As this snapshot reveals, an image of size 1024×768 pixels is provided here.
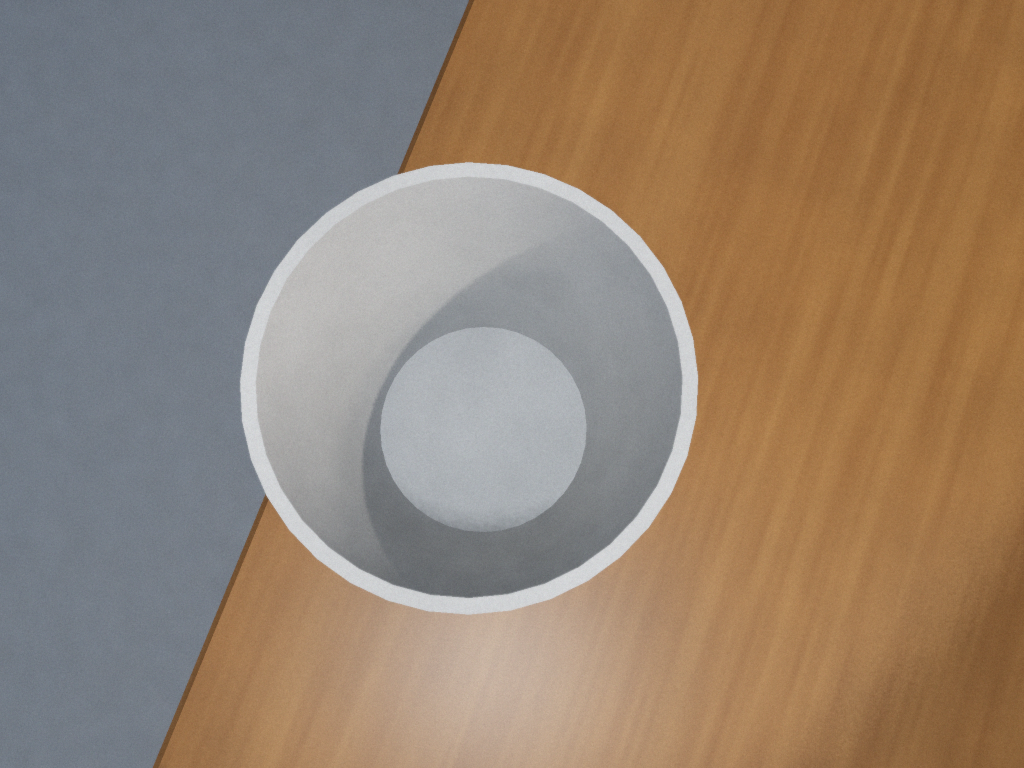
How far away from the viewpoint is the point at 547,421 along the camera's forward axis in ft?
0.873

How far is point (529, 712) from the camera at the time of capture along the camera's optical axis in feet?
0.845

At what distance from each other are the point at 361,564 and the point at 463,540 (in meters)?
0.061

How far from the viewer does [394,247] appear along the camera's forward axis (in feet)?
0.708

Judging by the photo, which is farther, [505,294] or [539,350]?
[539,350]

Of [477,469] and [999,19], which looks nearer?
[477,469]

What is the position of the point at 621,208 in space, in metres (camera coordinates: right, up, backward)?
(0.032, 0.050, -0.280)

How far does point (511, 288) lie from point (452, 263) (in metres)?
0.019

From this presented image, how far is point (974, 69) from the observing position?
11.28 inches

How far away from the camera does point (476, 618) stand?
26.2 cm

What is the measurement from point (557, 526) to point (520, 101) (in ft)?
0.423

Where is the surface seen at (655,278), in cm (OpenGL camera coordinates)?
(2.8, 2.1, -19.2)

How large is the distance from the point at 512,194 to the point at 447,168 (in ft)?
0.048

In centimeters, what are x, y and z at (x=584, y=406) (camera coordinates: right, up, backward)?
(2.0, -0.6, -26.6)

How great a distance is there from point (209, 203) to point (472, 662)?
1.014m

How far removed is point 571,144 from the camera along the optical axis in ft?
0.930

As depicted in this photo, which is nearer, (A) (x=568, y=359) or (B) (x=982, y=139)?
(A) (x=568, y=359)

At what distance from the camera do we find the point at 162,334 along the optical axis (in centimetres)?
113.9

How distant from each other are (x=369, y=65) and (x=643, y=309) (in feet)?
3.534

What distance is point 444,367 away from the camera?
0.269 metres

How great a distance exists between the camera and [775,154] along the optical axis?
0.927 feet
